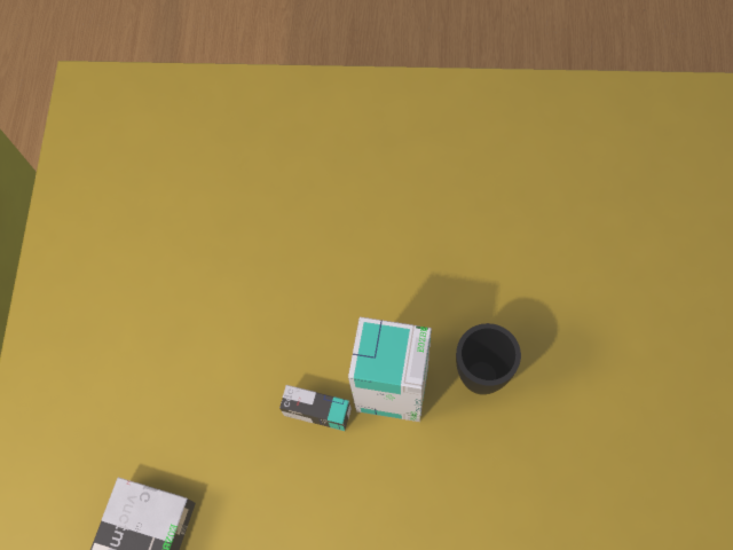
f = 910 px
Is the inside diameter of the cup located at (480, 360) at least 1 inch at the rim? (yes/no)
yes
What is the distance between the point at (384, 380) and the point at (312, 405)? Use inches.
5 inches
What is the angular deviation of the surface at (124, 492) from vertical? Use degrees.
90 deg
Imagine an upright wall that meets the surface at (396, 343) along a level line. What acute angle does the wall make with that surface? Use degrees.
90 deg
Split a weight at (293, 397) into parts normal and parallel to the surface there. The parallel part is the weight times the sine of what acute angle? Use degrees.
0 deg
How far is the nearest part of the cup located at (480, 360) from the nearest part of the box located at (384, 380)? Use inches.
1 inch
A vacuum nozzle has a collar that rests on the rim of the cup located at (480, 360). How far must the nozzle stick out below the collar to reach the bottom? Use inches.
3 inches
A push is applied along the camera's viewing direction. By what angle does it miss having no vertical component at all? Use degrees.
69 deg
